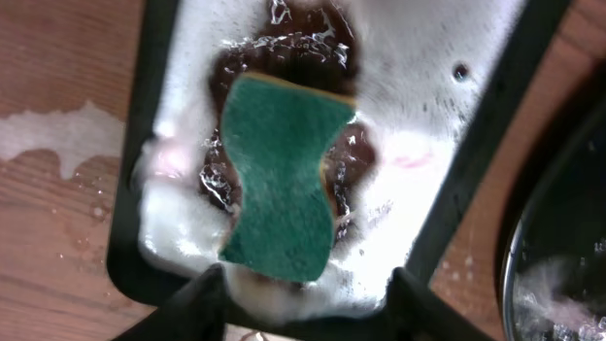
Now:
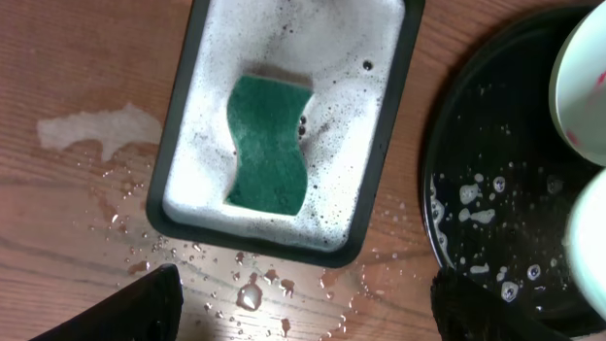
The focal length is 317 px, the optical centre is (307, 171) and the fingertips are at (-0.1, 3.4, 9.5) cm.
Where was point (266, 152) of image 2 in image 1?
[276, 200]
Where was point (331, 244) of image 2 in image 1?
[362, 310]
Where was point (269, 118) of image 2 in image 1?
[282, 150]
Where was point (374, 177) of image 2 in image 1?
[437, 238]
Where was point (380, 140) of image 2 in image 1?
[455, 189]
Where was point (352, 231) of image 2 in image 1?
[392, 298]
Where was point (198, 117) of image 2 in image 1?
[178, 132]
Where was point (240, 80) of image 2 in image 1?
[240, 85]
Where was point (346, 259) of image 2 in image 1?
out of view
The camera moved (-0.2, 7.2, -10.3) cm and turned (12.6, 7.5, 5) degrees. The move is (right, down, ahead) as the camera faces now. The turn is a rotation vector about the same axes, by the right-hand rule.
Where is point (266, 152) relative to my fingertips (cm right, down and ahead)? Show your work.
Match in image 1: (276, 200)
Lens distortion: small
With the camera's turn undone = (276, 200) rotated by (-12.6, -7.5, -5) degrees = (237, 279)
Shift in y = 279 - 152 = 127 px
Pixels from centre = 279 - 171 = 108 px
Depth = (focal length * move down - pixels from centre * move ahead) / shift = (317 * 7.2 - 108 * (-10.3)) / 127 = (2282.4 - (-1112.4)) / 127 = 3394.8 / 127 = 26.7 cm
Right of the camera = (x - centre x) * depth / focal length = (266 - 307) * 26.7 / 317 = -3.5 cm
Down from the camera = (y - centre y) * depth / focal length = (152 - 171) * 26.7 / 317 = -1.6 cm
From the fingertips = (right, down, depth) - fingertips = (-3.5, -1.6, 26.7) - (-0.1, 3.4, 9.5) = (-3.4, -5.0, 17.2) cm
Would the fingertips close on that exact spot? no
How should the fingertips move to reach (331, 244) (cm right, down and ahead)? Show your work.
Match in image 1: (362, 310)
Lens distortion: small
With the camera's turn undone = (362, 310) rotated by (-12.6, -7.5, -5) degrees = (341, 396)
Shift in y = 396 - 244 = 152 px
Pixels from centre = 396 - 171 = 225 px
Depth = (focal length * move down - pixels from centre * move ahead) / shift = (317 * 7.2 - 225 * (-10.3)) / 152 = (2282.4 - (-2317.5)) / 152 = 4599.9 / 152 = 30.3 cm
Right of the camera = (x - centre x) * depth / focal length = (331 - 307) * 30.3 / 317 = 2.3 cm
Down from the camera = (y - centre y) * depth / focal length = (244 - 171) * 30.3 / 317 = 7.0 cm
From the fingertips = (right, down, depth) - fingertips = (2.3, 7.0, 30.3) - (-0.1, 3.4, 9.5) = (2.4, 3.6, 20.8) cm
Would the fingertips close on that exact spot? no
